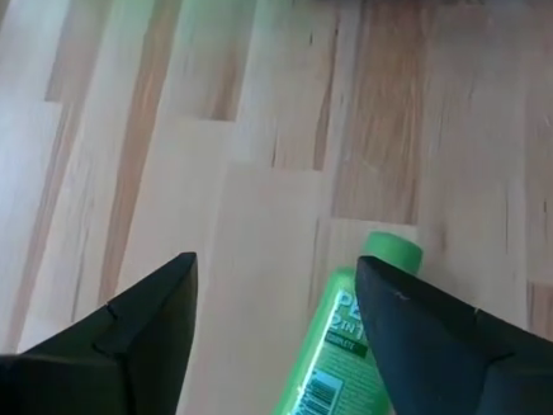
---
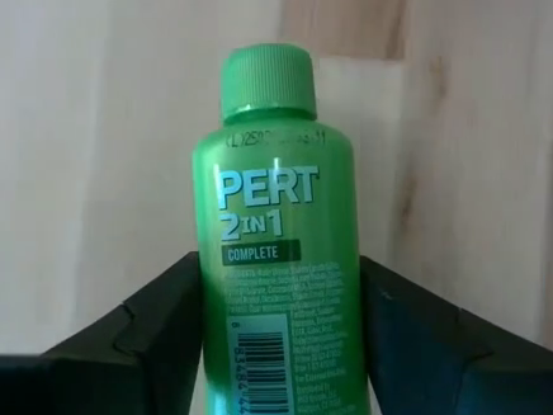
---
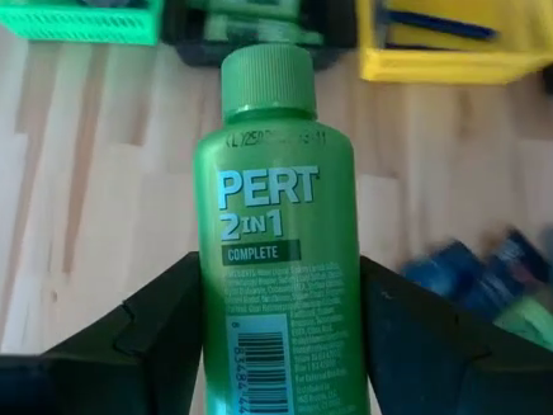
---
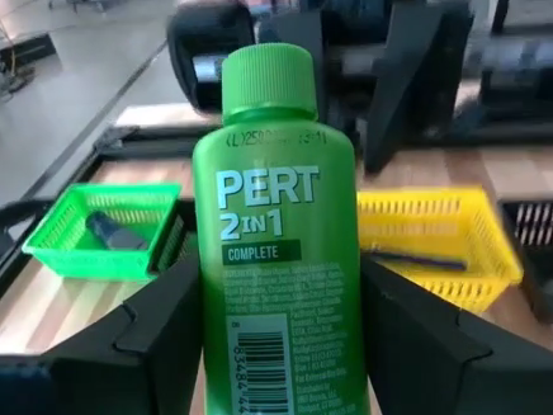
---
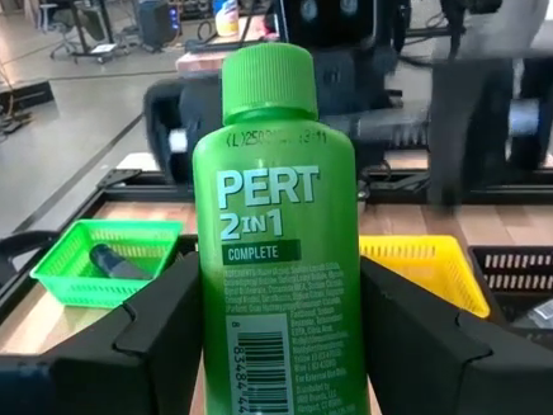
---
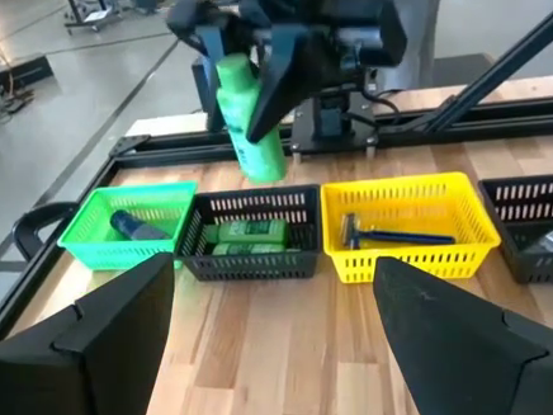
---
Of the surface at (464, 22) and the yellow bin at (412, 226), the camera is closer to the yellow bin at (412, 226).
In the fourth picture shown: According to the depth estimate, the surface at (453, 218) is 0.418m from the camera.
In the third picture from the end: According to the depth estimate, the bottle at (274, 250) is 0.082m from the camera.
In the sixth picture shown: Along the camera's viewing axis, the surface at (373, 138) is 0.601m out.
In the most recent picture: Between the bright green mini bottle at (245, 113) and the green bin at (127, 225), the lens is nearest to the bright green mini bottle.
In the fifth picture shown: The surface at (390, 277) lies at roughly 0.093m from the camera.
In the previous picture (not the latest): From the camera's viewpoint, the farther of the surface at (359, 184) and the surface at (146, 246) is the surface at (359, 184).
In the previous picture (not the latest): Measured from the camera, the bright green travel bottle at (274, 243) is 0.082m away.
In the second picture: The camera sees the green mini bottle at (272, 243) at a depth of 0.082m.
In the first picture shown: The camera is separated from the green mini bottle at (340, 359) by 0.150m.
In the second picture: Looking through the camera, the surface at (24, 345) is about 0.111m away.
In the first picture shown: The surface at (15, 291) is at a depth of 0.194m.
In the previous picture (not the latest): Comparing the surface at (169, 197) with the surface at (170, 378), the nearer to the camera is the surface at (170, 378).
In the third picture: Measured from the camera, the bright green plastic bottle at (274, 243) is 0.084m away.
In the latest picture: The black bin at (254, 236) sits 0.471m from the camera.
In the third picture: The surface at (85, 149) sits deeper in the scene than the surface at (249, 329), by 0.251m.
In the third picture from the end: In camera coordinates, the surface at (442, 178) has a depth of 0.508m.
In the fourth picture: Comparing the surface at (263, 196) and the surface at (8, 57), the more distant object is the surface at (8, 57).
